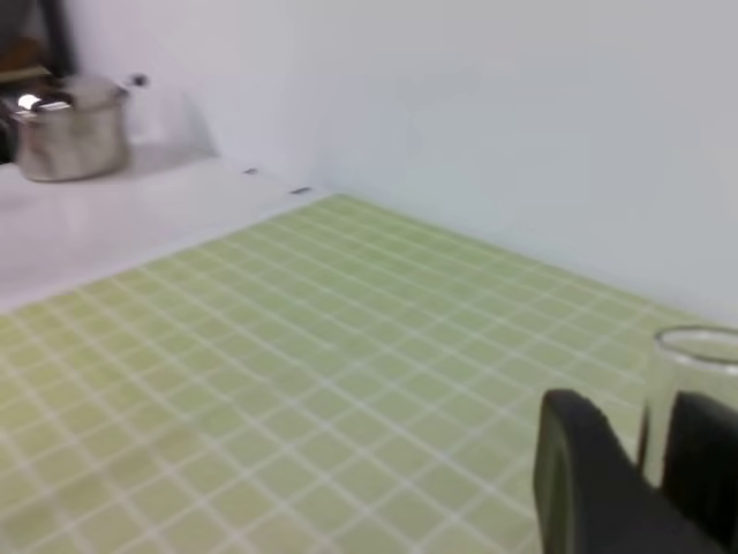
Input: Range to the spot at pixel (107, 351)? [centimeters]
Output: 70.6
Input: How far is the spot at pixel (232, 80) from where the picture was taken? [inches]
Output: 49.5
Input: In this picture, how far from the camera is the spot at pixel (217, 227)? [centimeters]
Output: 103.0
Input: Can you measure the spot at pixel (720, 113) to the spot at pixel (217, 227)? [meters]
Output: 0.663
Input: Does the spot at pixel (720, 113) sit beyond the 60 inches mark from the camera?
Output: no
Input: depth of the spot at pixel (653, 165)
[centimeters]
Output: 71.2
